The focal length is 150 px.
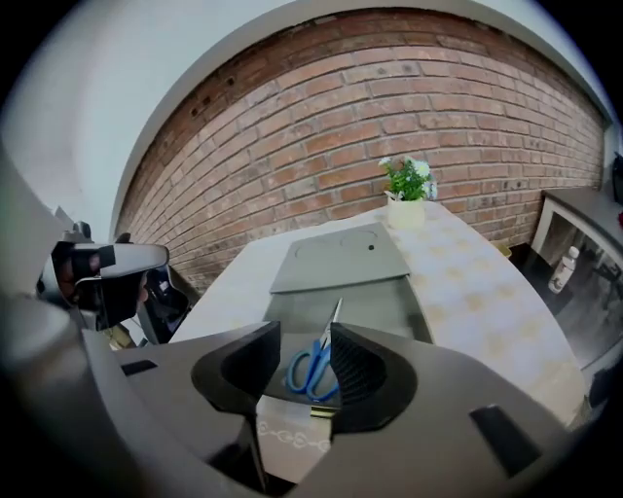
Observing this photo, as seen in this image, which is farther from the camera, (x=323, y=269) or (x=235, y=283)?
(x=235, y=283)

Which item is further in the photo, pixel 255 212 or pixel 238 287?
pixel 255 212

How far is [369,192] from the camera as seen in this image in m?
0.448

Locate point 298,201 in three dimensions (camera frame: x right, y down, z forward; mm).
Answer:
(-38, -173, 512)

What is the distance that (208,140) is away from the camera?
424mm

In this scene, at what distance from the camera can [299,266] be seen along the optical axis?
29.3 centimetres

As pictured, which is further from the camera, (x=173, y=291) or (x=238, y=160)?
(x=173, y=291)

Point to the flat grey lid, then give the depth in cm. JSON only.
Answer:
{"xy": [342, 258], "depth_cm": 27.0}

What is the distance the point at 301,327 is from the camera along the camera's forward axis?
0.740ft

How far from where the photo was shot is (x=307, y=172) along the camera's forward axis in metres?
0.451

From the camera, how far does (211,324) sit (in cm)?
29.2

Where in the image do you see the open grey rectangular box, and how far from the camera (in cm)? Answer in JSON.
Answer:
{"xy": [389, 302], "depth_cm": 20.7}

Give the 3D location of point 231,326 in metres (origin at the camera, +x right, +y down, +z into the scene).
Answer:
(-0.165, 0.163, 0.273)

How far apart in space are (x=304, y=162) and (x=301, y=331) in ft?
1.526

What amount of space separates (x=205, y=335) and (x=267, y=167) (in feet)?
1.720

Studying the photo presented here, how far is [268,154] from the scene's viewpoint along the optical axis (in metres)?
0.435

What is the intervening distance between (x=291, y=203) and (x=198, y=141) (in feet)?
1.558

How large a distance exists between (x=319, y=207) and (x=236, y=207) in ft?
1.148

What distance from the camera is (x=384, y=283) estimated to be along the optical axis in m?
0.230

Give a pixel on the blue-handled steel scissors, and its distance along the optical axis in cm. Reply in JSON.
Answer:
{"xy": [316, 363], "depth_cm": 16.5}
